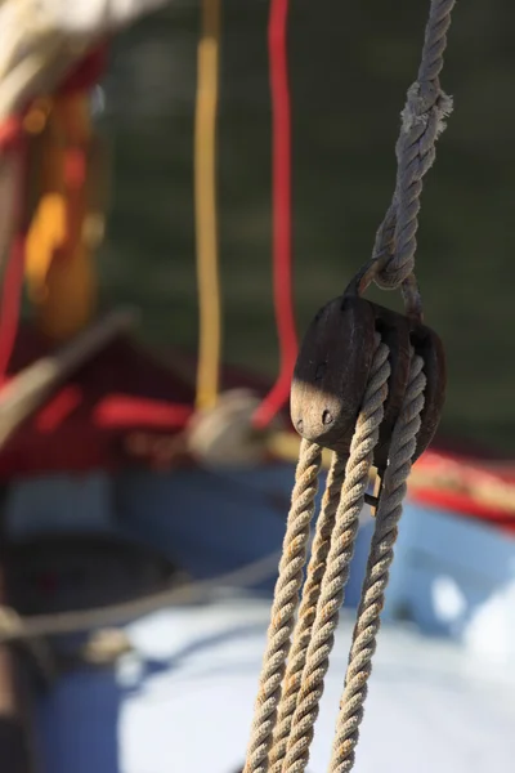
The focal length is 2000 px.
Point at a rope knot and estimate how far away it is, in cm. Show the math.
Position in the image: (410, 179)
Opposite edges: (386, 287), (435, 79)
Apparent size = sqrt((435 - 386)**2 + (287 - 79)**2) = 214 px
Physical size ~ 15.0 cm
Distance from the camera = focal length * physical size / apparent size = 2000 * 15.0 / 214 = 140.2 cm
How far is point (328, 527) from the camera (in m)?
1.46
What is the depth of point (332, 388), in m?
1.40
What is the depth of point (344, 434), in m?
1.42
